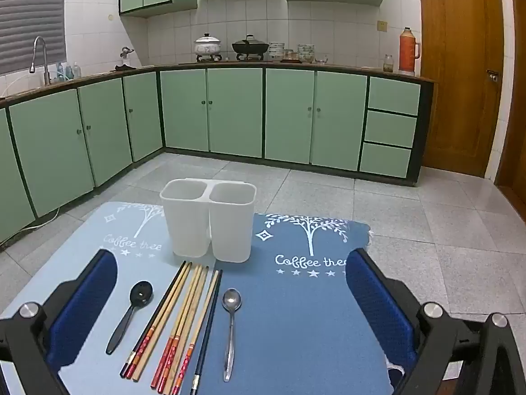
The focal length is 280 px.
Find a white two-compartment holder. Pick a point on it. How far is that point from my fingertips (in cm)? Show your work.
Where the fingertips would meet: pixel (234, 252), depth ≈ 12.9 cm
White two-compartment holder: pixel (204, 211), depth ≈ 43.3 cm
Ahead = object depth - fingertip depth = 43.3 - 12.9 = 30.4 cm
Right of the fingertips ≈ -4.4 cm
Down from the fingertips ≈ 1.9 cm
Total distance = sqrt(ahead^2 + right^2 + down^2) = sqrt(30.4^2 + (-4.4)^2 + 1.9^2) = 30.8 cm
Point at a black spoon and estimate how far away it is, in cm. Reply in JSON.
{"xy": [141, 293], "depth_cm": 38.2}
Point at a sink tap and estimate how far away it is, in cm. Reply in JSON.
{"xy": [38, 36], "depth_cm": 137.2}
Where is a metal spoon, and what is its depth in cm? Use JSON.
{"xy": [231, 299], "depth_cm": 38.4}
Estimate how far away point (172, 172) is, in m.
2.096
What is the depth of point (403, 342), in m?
0.063
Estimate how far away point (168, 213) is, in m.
0.443
